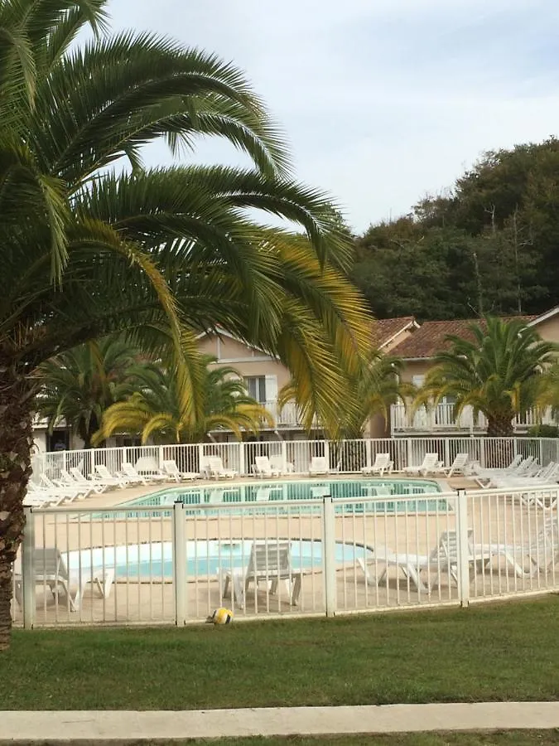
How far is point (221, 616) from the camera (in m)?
9.695
